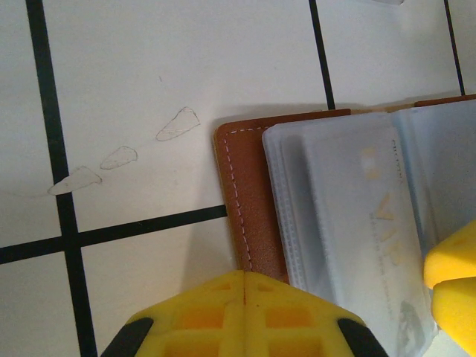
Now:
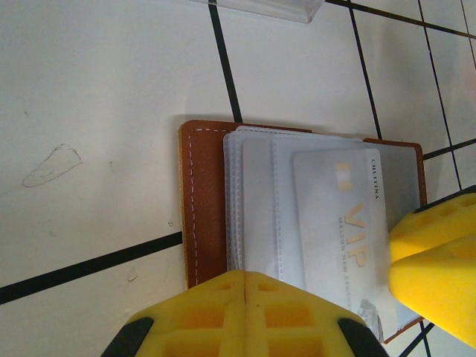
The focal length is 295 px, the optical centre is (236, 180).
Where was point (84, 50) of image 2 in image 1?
[204, 28]
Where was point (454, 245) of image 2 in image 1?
out of view
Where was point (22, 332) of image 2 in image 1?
[153, 260]
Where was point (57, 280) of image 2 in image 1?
[178, 222]
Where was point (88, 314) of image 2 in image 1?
[200, 256]
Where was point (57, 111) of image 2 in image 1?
[183, 78]
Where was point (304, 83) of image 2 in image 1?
[392, 65]
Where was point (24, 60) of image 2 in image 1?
[160, 35]
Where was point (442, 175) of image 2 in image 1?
out of view
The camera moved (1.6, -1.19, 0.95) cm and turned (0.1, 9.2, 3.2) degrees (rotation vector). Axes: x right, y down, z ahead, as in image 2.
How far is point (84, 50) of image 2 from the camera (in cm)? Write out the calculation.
Same point in image 1: (204, 28)
Lens distortion: small
Corrected for the turn = (204, 28) rotated by (-0.1, -9.2, -3.2) degrees = (146, 27)
Parallax in x = 146 - 84 = 62 px
Pixels from centre = 146 - 236 = -90 px
Depth = (focal length * move right - pixels from centre * move ahead) / parallax = (295 * 1.6 - (-90) * 0.95) / 62 = (472 - (-85.5)) / 62 = 557.5 / 62 = 9.0 cm
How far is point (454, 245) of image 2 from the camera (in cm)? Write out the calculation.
Same point in image 1: out of view, so can't triangulate
Estimated depth: about 11.2 cm
